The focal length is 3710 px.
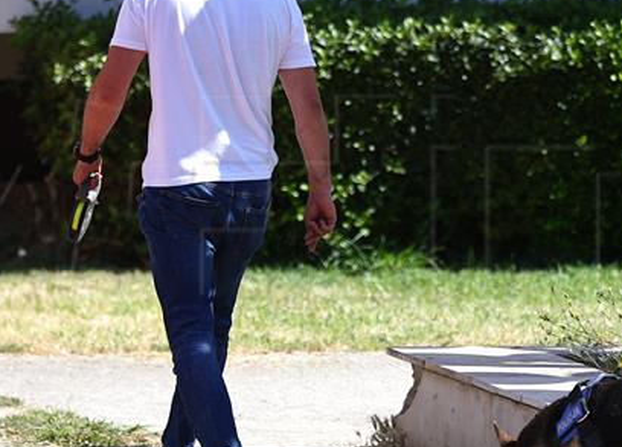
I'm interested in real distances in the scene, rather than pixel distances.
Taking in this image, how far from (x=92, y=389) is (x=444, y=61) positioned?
224 inches

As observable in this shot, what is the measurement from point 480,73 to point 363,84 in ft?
2.21

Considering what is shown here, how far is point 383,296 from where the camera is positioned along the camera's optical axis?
64.0 ft

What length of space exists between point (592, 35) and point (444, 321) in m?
3.36

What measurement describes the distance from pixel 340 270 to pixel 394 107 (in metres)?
0.97

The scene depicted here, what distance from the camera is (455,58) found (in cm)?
2085

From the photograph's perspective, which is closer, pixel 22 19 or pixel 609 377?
pixel 609 377

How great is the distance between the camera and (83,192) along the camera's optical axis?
11.8 m

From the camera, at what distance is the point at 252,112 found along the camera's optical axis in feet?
37.4

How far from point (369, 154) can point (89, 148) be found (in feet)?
31.2

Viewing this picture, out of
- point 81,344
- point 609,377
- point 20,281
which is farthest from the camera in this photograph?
point 20,281

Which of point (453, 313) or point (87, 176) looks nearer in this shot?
point (87, 176)

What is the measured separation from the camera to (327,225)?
11688 millimetres

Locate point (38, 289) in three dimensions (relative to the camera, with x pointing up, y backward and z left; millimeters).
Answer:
(-354, -20026, 1469)

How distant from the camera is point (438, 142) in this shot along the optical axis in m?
21.1

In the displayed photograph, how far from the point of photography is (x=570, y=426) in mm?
10118

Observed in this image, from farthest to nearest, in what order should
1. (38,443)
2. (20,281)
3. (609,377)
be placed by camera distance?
1. (20,281)
2. (38,443)
3. (609,377)

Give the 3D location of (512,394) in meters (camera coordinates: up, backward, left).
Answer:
(-0.52, -11.28, -0.61)

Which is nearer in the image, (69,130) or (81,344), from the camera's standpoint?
(81,344)

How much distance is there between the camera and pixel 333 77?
2070 cm

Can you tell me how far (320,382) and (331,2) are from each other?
234 inches

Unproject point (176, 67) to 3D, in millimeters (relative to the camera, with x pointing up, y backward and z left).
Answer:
(471, -11233, 409)

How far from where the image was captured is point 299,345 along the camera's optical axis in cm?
1721
